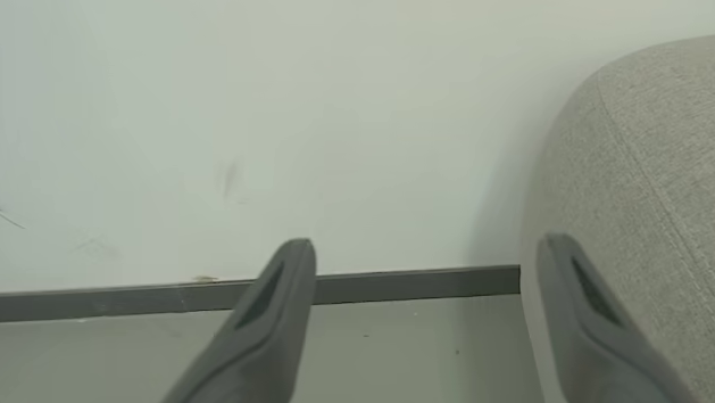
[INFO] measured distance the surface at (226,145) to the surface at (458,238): 25.7 cm.
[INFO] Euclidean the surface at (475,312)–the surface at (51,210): 47.6 cm.
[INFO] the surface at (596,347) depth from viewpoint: 7.4 cm.
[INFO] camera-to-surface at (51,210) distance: 60.4 cm.
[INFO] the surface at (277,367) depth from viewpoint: 8.4 cm.
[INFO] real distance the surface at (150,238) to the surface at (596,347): 60.6 cm.
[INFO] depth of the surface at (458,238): 59.8 cm.
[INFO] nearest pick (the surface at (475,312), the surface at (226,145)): The surface at (226,145).
